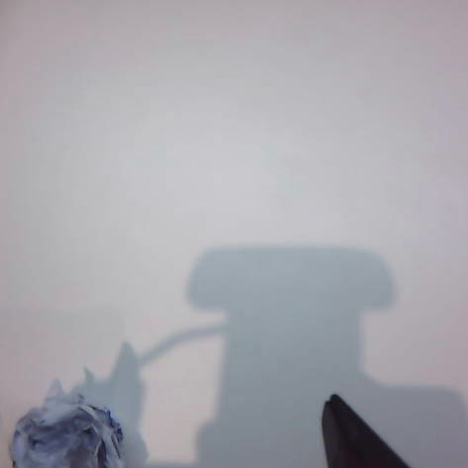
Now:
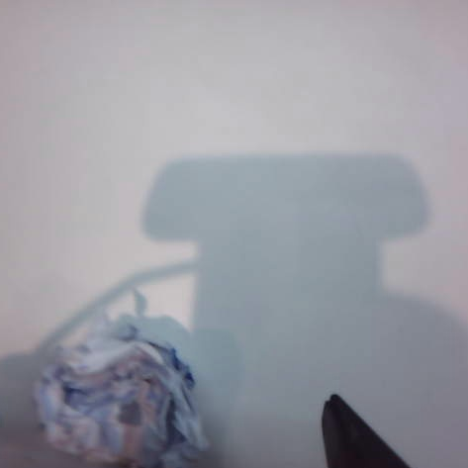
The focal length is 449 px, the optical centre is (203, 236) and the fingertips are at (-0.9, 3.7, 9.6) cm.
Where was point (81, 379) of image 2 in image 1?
[41, 431]
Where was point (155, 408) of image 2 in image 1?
[92, 452]
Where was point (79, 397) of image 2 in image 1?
[40, 445]
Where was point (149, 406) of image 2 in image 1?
[88, 451]
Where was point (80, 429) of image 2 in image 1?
[39, 467]
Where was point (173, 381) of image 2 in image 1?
[106, 434]
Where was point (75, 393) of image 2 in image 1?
[37, 442]
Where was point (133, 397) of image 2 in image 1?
[77, 444]
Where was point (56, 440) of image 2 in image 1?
out of view
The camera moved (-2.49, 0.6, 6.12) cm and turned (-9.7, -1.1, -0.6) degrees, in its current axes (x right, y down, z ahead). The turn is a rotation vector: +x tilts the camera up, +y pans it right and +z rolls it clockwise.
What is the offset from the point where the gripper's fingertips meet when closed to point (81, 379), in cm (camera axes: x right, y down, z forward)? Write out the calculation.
In image 1: (41, 431)
Lens distortion: small
Corrected for the turn = (41, 431) rotated by (9.7, 1.1, 0.6) degrees = (58, 344)
Shift in y = 344 - 379 = -35 px
Pixels from centre = 344 - 236 = 108 px
Depth = (focal length * move down - pixels from centre * move ahead) / shift = (449 * 0.6 - 108 * 6.12) / (-35) = (269.4 - 660.96) / (-35) = -391.56 / (-35) = 11.2 cm
Right of the camera = (x - centre x) * depth / focal length = (81 - 203) * 11.2 / 449 = -3.0 cm
Down from the camera = (y - centre y) * depth / focal length = (379 - 236) * 11.2 / 449 = 3.6 cm
From the fingertips = (right, down, depth) - fingertips = (-3.0, 3.6, 11.2) - (-0.9, 3.7, 9.6) = (-2.1, -0.1, 1.6) cm
Between the fingers? maybe
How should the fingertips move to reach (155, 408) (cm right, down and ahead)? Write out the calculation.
In image 1: (92, 452)
Lens distortion: small
Corrected for the turn = (92, 452) rotated by (9.7, 1.1, 0.6) degrees = (106, 363)
Shift in x = 106 - 155 = -49 px
Pixels from centre = 106 - 203 = -97 px
Depth = (focal length * move right - pixels from centre * move ahead) / shift = (449 * (-2.49) - (-97) * 6.12) / (-49) = (-1118.01 - (-593.64)) / (-49) = -524.37 / (-49) = 10.7 cm
Right of the camera = (x - centre x) * depth / focal length = (155 - 203) * 10.7 / 449 = -1.1 cm
Down from the camera = (y - centre y) * depth / focal length = (408 - 236) * 10.7 / 449 = 4.1 cm
From the fingertips = (right, down, depth) - fingertips = (-1.1, 4.1, 10.7) - (-0.9, 3.7, 9.6) = (-0.2, 0.4, 1.1) cm
Between the fingers? maybe
